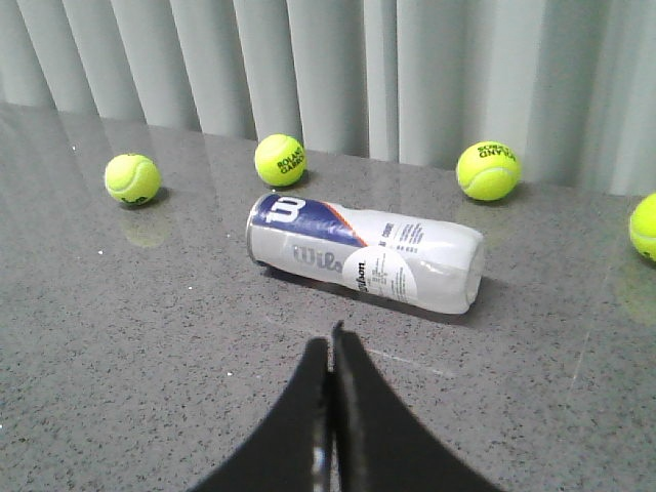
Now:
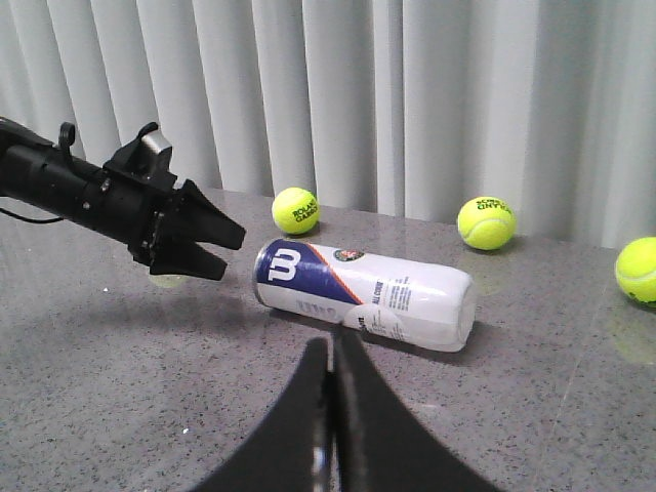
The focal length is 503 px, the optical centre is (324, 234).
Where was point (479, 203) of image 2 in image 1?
[480, 150]
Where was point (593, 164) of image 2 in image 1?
[607, 103]
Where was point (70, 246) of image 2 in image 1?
[38, 204]
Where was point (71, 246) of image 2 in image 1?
[39, 204]
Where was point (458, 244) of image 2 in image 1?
[457, 194]
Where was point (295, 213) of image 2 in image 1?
[280, 164]
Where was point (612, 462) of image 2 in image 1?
[627, 454]
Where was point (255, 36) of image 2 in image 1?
out of view
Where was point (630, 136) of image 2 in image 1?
[651, 73]
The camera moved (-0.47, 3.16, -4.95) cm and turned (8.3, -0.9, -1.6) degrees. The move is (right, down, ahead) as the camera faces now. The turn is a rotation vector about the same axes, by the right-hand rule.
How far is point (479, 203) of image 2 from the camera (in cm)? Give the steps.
Same point in image 1: (480, 150)
Lens distortion: small
Without the rotation = (480, 150) rotated by (-8.3, 0.9, 1.6) degrees = (488, 228)
Disparity in y = 228 - 203 = 25 px
Pixels from centre = 228 - 234 = -6 px
Depth = (focal length * move down - pixels from centre * move ahead) / disparity = (503 * 3.16 - (-6) * (-4.95)) / 25 = (1589.48 - 29.7) / 25 = 1559.78 / 25 = 62.4 cm
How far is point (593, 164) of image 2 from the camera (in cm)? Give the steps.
Same point in image 1: (607, 103)
Lens distortion: small
Without the rotation = (607, 103) rotated by (-8.3, 0.9, 1.6) degrees = (613, 186)
Disparity in y = 186 - 164 = 22 px
Pixels from centre = 186 - 234 = -48 px
Depth = (focal length * move down - pixels from centre * move ahead) / disparity = (503 * 3.16 - (-48) * (-4.95)) / 22 = (1589.48 - 237.6) / 22 = 1351.88 / 22 = 61.4 cm
